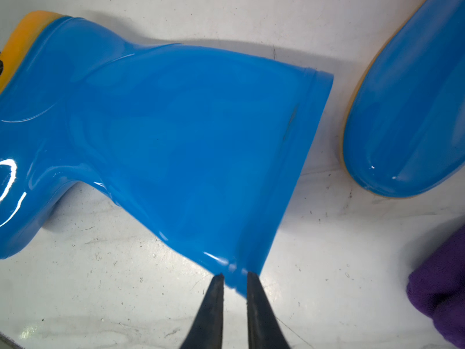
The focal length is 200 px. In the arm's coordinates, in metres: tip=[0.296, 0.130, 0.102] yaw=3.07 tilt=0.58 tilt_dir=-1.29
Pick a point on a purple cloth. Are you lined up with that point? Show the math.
Purple cloth: pixel (463, 288)
Going straight down, the gripper lands at: (246, 287)
Error right in the picture ≈ 0.133 m
Error up in the picture ≈ -0.014 m
Picture right, in the arm's axes = (cos(yaw), sin(yaw)) = (cos(3.07), sin(3.07)) = (-0.997, 0.072)
Picture up, in the arm's axes = (-sin(yaw), cos(yaw)) = (-0.072, -0.997)
Move = error right * picture right + error up * picture up = 0.133 * (-0.997, 0.072) + (-0.014) * (-0.072, -0.997) = (-0.132, 0.024) m
Target = tip + move = (0.296, 0.130) + (-0.132, 0.024) = (0.164, 0.154) m
Distance to move = sqrt((-0.132)^2 + 0.024^2) = 0.134 m
Lined up (within 0.02 m)? 0.134 >= 0.02, so no
